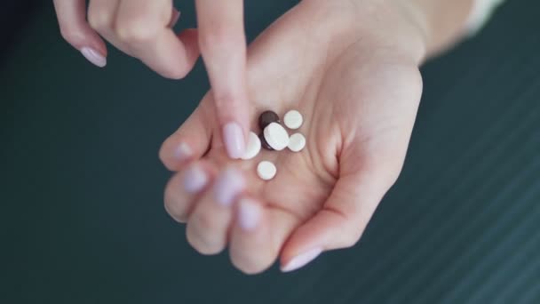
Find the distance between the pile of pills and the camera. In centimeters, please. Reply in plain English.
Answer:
That's 28.1 cm.
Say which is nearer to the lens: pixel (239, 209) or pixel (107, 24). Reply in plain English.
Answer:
Pixel (239, 209) is closer to the camera.
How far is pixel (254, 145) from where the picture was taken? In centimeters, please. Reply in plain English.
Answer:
Close to 28.0 cm.
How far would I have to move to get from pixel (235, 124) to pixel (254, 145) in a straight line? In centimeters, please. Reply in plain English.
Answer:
approx 2.2 cm
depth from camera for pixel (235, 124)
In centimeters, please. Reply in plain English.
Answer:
About 25.9 cm.
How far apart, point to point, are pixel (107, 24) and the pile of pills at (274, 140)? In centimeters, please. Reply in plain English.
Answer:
Close to 7.4 cm.
